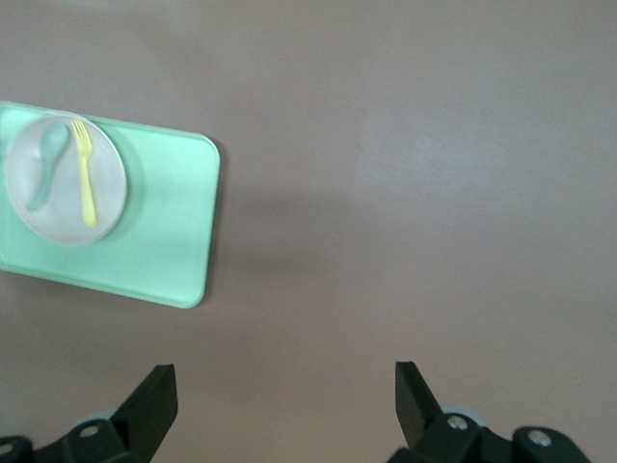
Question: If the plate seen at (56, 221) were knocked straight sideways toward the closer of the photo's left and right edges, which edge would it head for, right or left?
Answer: left

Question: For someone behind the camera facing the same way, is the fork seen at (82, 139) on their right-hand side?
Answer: no

